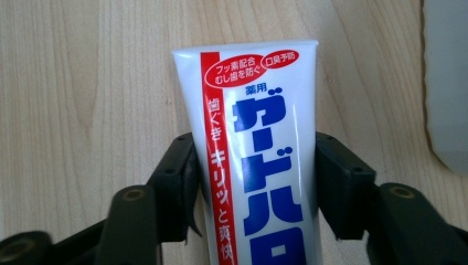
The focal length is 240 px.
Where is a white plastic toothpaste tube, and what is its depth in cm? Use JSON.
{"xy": [247, 82], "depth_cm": 7.3}
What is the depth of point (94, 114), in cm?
10.9
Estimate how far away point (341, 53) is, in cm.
11.4
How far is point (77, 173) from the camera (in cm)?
10.8
